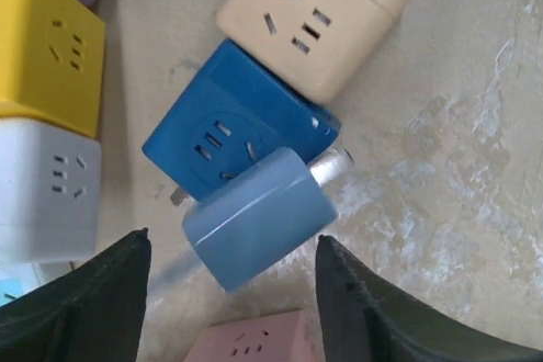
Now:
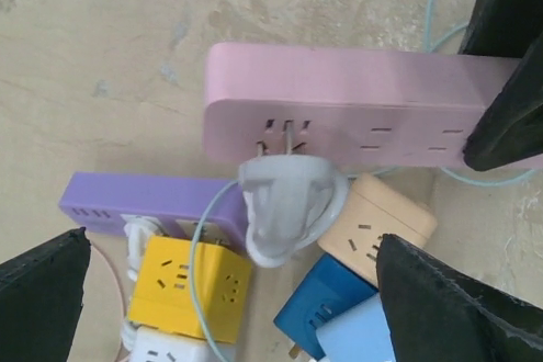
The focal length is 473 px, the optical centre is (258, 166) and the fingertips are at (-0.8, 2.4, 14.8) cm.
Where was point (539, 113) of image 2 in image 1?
out of view
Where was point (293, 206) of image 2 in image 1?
out of view
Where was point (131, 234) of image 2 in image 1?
out of view
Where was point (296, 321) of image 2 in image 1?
[176, 147]
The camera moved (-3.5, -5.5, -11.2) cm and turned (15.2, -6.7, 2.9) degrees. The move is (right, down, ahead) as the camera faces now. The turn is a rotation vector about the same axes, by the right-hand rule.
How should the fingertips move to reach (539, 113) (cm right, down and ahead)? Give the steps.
In image 1: out of view, so can't triangulate
Depth ≈ 15.3 cm
Right of the camera = (x − centre x) × depth ÷ focal length = (539 − 258) × 15.3 ÷ 473 = 9.1 cm
Down from the camera = (y − centre y) × depth ÷ focal length = (113 − 166) × 15.3 ÷ 473 = -1.7 cm
Offset = (right, down, depth) − fingertips = (9.1, -1.7, 15.3) − (-0.8, 2.4, 14.8) = (9.9, -4.1, 0.5) cm
Between the fingers? no
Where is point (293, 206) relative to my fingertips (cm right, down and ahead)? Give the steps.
In image 1: out of view, so can't triangulate
Depth ≈ 15.7 cm
Right of the camera = (x − centre x) × depth ÷ focal length = (293 − 258) × 15.7 ÷ 473 = 1.2 cm
Down from the camera = (y − centre y) × depth ÷ focal length = (206 − 166) × 15.7 ÷ 473 = 1.3 cm
Offset = (right, down, depth) − fingertips = (1.2, 1.3, 15.7) − (-0.8, 2.4, 14.8) = (2.0, -1.1, 0.9) cm
Between the fingers? maybe
